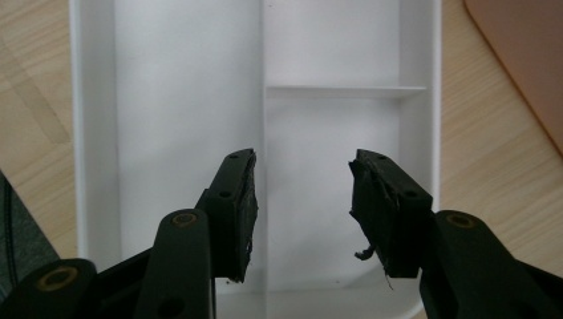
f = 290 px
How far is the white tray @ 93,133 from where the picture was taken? 12.7 centimetres
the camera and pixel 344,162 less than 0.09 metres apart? no
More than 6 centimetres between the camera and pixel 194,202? yes
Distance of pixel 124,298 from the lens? 6.3 centimetres
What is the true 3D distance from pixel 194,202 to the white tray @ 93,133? 5.6 centimetres
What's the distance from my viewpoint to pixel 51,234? 14.5 centimetres
